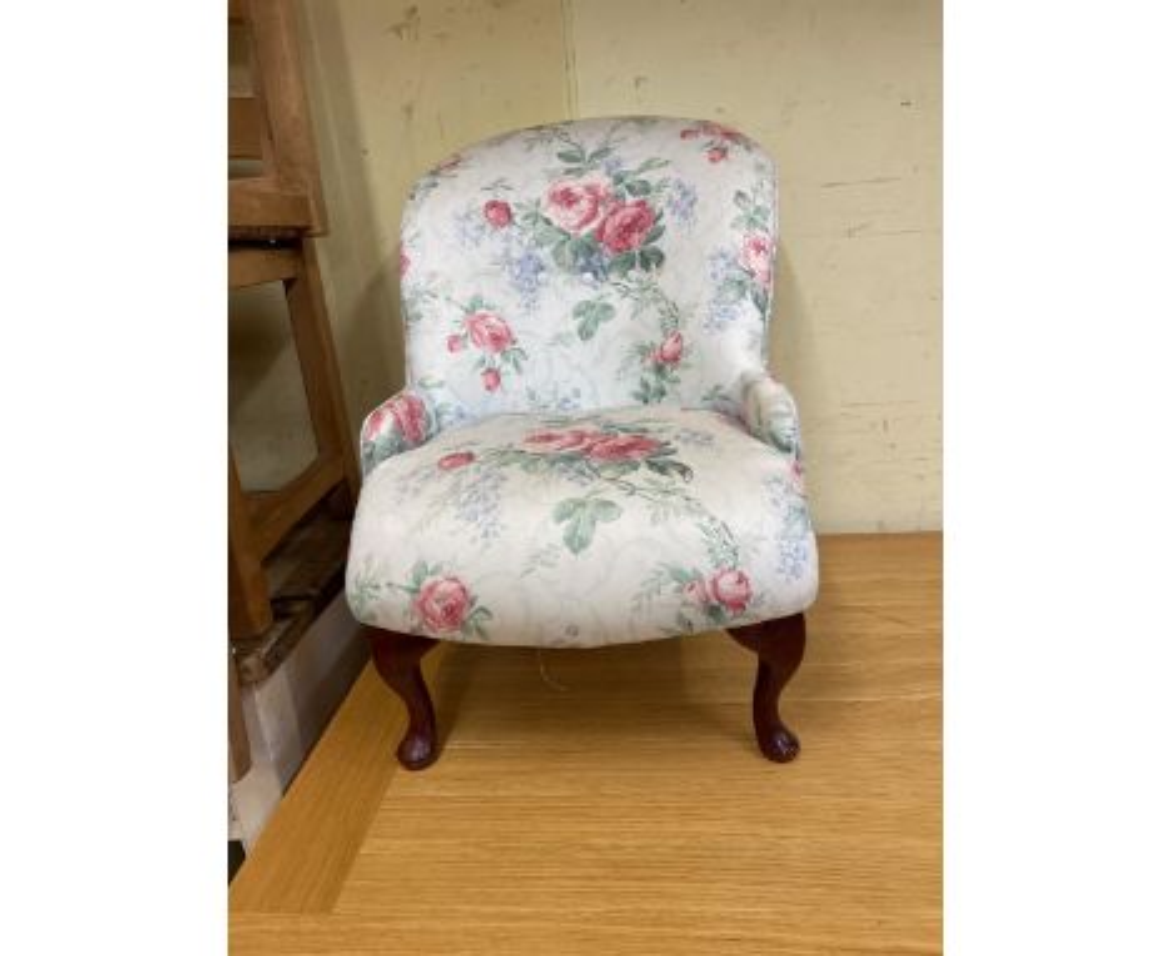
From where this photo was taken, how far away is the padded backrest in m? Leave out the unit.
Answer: 1.61
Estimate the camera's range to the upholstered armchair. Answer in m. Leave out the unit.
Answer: 1.56
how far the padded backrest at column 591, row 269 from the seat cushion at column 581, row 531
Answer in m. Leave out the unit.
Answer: 0.44
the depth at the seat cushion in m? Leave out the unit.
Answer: 1.29
